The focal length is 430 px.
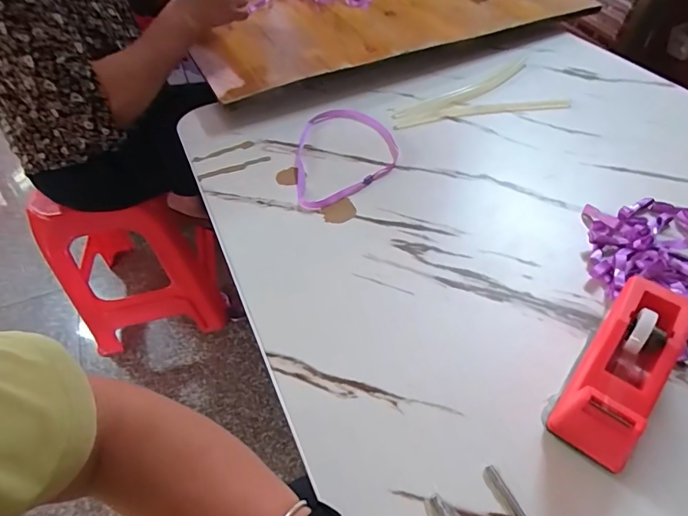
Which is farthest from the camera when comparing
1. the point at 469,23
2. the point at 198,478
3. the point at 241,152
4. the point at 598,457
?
the point at 469,23

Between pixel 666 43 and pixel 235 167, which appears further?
pixel 666 43

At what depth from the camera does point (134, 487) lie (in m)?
0.292

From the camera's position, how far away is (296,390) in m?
0.395

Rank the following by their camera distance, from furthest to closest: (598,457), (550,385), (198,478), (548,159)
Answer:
(548,159) → (550,385) → (598,457) → (198,478)

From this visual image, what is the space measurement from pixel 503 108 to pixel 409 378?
516mm

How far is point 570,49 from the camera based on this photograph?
806mm

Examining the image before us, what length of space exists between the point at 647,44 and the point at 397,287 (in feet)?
5.522

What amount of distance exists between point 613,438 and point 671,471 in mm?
77

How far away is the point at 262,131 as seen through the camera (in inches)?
27.11

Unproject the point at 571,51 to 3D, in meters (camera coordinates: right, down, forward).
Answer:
(0.447, -0.404, 0.798)

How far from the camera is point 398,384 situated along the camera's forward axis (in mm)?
390

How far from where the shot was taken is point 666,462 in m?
0.321

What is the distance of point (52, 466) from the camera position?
251 millimetres

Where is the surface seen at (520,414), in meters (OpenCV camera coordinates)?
(0.153, 0.135, 0.356)

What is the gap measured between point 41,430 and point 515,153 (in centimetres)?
60.6

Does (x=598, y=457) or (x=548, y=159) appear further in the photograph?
(x=548, y=159)

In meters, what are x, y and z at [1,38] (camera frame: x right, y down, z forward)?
(-0.459, -0.298, 0.626)

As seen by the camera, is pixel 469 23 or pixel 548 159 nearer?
pixel 548 159

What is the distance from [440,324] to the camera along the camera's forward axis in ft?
1.404

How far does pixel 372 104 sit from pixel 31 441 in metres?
0.636

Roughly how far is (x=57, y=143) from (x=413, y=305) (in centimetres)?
74.3

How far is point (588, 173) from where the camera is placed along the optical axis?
56.7cm
